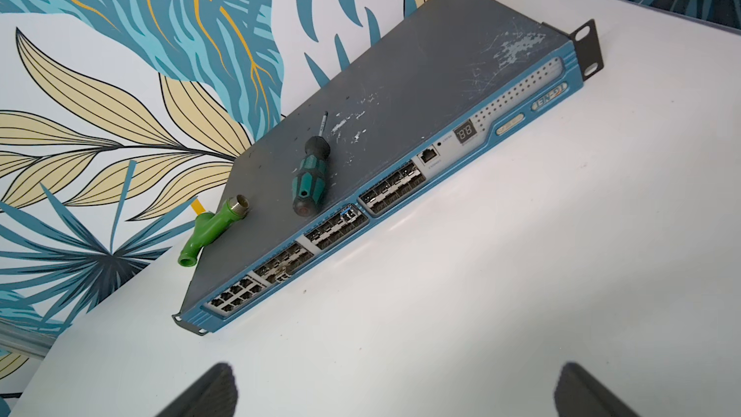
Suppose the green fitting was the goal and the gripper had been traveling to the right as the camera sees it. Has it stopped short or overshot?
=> overshot
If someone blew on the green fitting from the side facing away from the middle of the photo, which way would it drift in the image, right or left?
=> right
